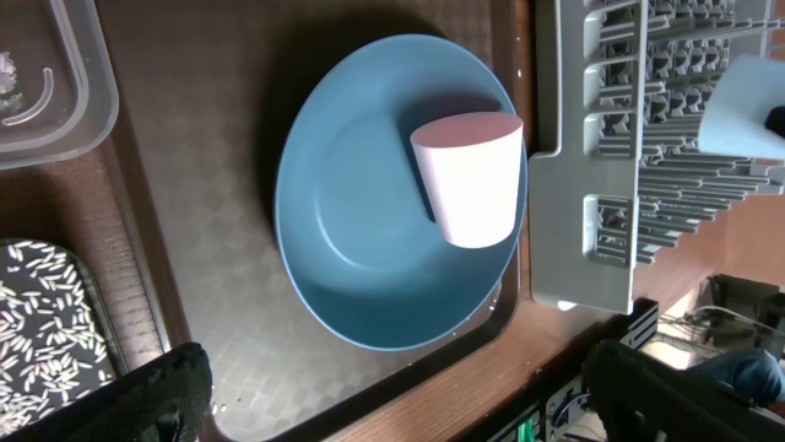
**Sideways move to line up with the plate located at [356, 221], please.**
For the plate located at [356, 221]: 2.8 cm left.

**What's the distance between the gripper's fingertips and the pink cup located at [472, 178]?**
The pink cup located at [472, 178] is 18.1 cm away.

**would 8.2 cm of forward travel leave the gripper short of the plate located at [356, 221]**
Yes

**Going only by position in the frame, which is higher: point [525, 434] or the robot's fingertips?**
The robot's fingertips are higher in the frame.

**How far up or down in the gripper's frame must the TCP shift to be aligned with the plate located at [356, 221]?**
The TCP, moving up or down in the gripper's frame to center on the plate located at [356, 221], needs to go 5.4 cm down.

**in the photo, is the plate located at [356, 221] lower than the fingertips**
No.

